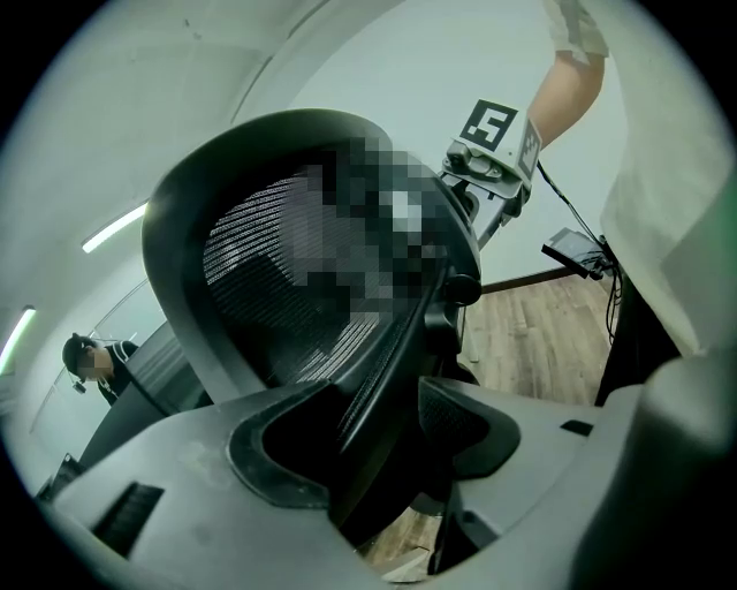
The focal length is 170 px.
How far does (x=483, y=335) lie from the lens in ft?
3.81

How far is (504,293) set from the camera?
132.3cm

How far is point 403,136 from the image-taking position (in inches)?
41.14

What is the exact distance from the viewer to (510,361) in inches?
34.95

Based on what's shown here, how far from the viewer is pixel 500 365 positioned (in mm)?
914

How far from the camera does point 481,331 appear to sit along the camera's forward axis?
3.946 ft

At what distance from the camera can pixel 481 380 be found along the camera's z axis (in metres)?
0.92

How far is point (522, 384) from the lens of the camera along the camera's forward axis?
0.74m
